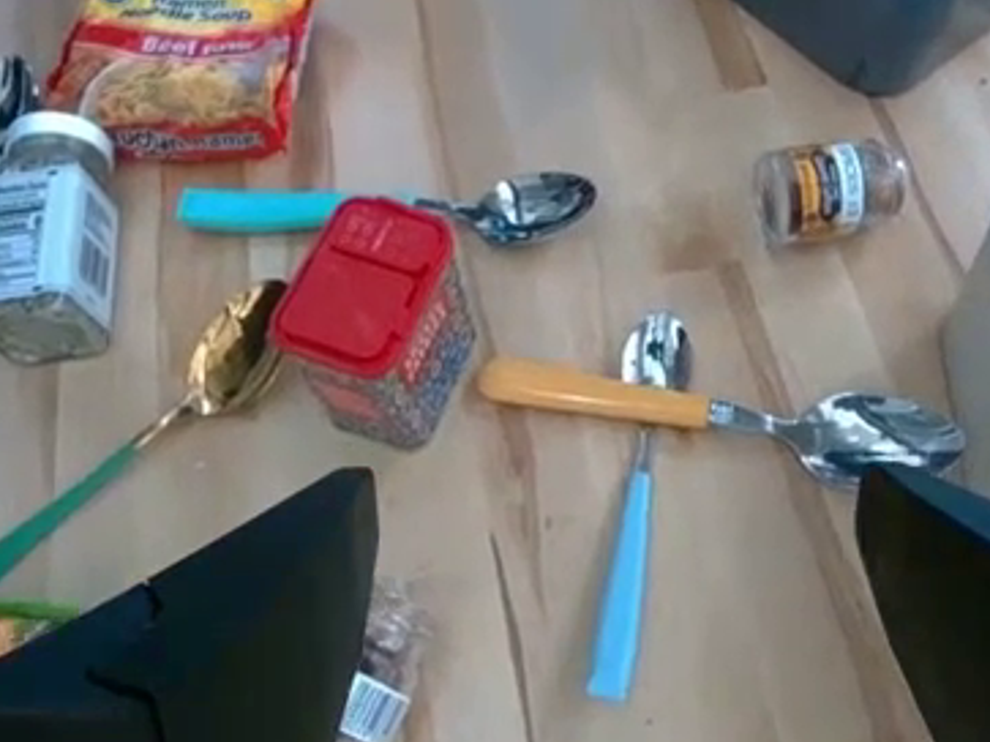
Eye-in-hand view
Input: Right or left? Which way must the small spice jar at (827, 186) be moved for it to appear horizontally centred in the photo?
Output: left
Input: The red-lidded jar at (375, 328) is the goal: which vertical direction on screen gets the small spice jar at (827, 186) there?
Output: down
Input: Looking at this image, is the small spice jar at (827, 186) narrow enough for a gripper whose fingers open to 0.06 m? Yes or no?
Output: yes
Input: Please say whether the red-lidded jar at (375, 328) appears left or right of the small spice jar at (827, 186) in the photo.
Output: left
